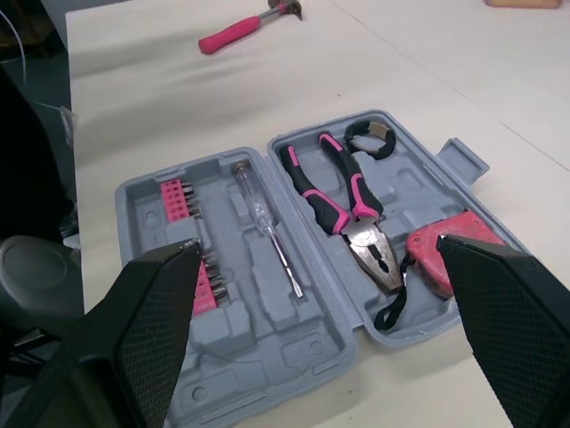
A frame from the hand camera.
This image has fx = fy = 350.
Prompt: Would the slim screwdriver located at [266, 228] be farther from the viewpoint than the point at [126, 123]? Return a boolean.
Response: false

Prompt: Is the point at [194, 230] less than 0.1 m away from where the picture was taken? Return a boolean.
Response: false

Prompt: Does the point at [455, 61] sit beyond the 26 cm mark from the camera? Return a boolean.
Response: true

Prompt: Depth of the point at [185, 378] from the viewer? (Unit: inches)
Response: around 7.7 in

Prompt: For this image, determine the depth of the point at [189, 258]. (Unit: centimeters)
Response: around 9.3 cm

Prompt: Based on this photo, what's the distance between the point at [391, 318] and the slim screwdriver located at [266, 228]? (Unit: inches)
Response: around 4.1 in

